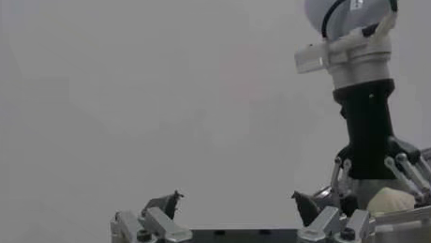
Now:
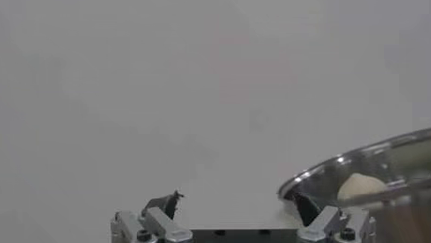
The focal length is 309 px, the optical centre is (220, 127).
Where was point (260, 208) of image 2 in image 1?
[281, 222]
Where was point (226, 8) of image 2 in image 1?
[245, 20]
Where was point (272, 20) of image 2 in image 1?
[291, 31]
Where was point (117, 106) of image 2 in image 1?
[137, 118]
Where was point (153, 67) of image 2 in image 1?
[173, 79]
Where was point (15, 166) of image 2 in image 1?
[37, 178]
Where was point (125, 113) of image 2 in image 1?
[145, 126]
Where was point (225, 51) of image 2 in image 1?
[244, 62]
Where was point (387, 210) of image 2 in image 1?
[425, 229]
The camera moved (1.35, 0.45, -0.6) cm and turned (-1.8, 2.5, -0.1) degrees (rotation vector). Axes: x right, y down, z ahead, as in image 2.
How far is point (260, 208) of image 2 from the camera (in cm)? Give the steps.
Match in image 1: (281, 222)
Lens distortion: small
With the camera's turn undone = (281, 222) rotated by (1.8, -2.5, 0.1) degrees = (266, 211)
Disparity in x = 266 − 260 = 6 px, too small to triangulate
Depth by eye ≈ 69.0 cm
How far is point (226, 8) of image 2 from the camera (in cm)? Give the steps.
Match in image 1: (245, 20)
Lens distortion: small
With the camera's turn undone = (245, 20) rotated by (1.8, -2.5, 0.1) degrees = (232, 9)
Disparity in x = 232 − 226 = 6 px, too small to triangulate
Depth by eye ≈ 71.7 cm
